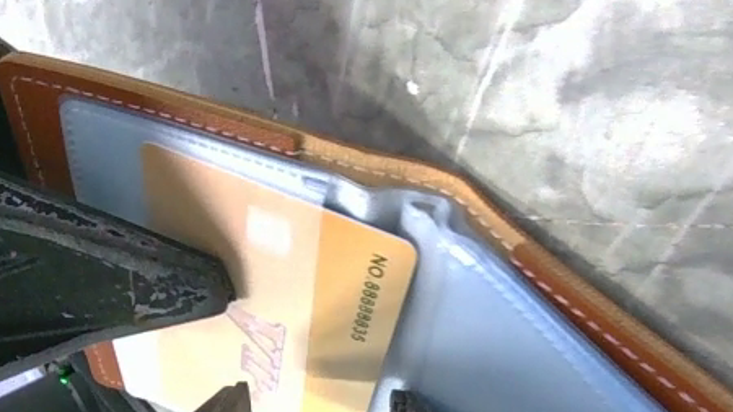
left/right distance from the fingertips to the card holder at x=650, y=398
Measure in cm. A rough figure will do. Answer: right: 5
How much space is there between your fingertips and the orange-gold credit card at x=294, y=292, in cm? A rough figure will do. Number only. Answer: 3
Need depth of the card holder at x=650, y=398 from the camera. Measure in cm. A rough figure will do. Number only. Answer: 10
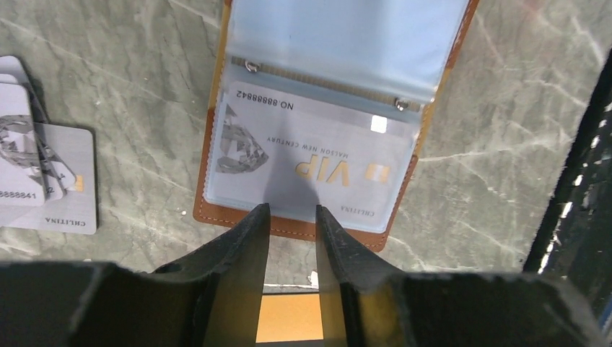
How much space is there between your fingertips and the silver-grey VIP card at x=310, y=155, in cm? A rough figure will do. Number only. Answer: 3
Need depth of the tan leather card holder at x=289, y=230 from the camera. Measure in cm. A rough figure will do. Number only. Answer: 16
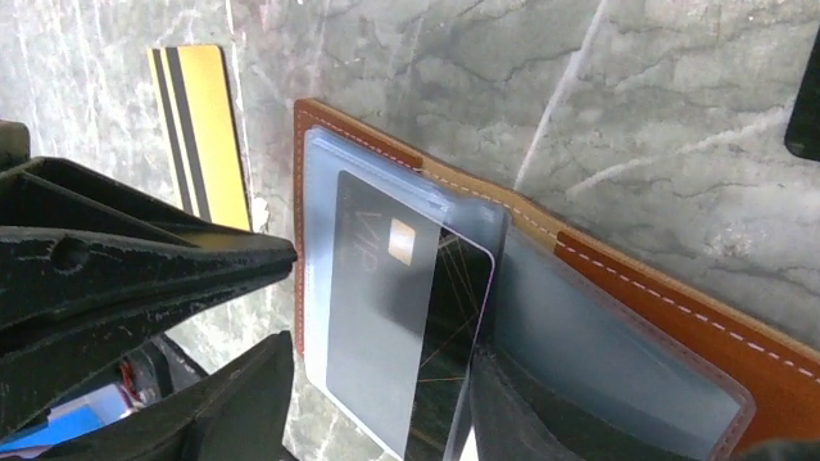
How much space is there between your fingertips and the holder at x=744, y=357, in cm? A rough figure will do. Number only. Answer: 8
Need depth of the grey card at x=398, y=306 from the camera. Measure in cm. A rough figure will do. Number only. Answer: 16
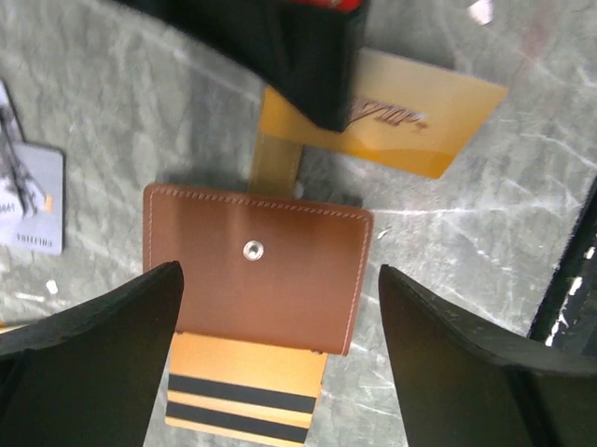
How much space is there between your fingertips and the gold card at x=423, y=120, in cm? A rough figure will do. Number only. Answer: 8
Need depth of the card holder at x=255, y=279 from the camera. Measure in cm. A rough figure will do. Number only. Answer: 19
